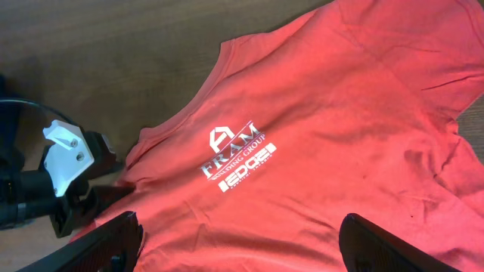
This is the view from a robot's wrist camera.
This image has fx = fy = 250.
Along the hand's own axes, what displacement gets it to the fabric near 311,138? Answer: You'd move 9.8 cm to the right, 7.4 cm down and 23.5 cm forward.
